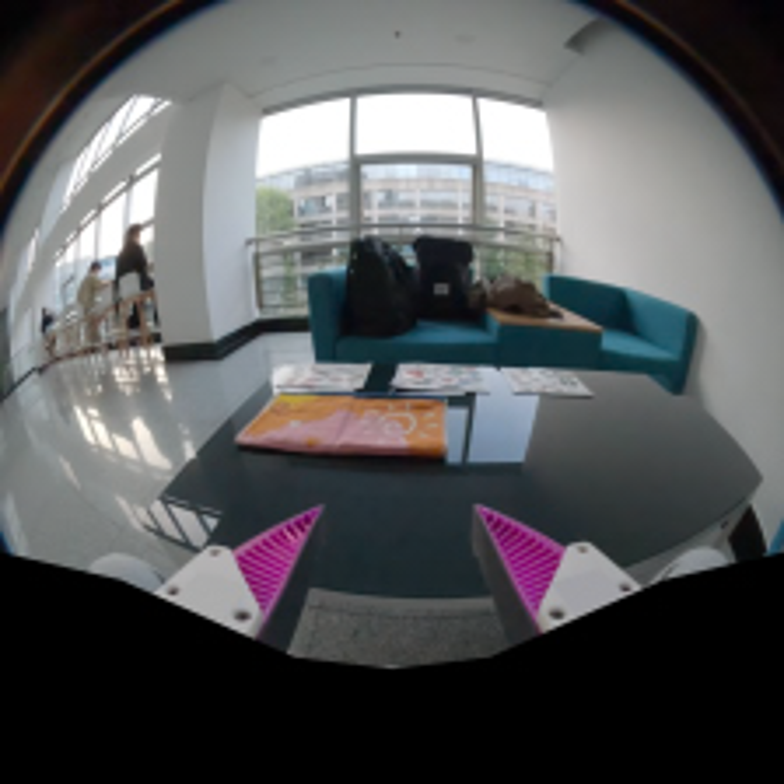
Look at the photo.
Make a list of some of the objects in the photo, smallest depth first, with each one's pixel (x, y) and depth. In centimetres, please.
1. orange folded cloth: [320, 425], 50.1 cm
2. black backpack: [379, 285], 104.7 cm
3. brown bag: [505, 292], 109.3 cm
4. teal sofa: [428, 341], 109.5 cm
5. black backpack: [446, 264], 138.7 cm

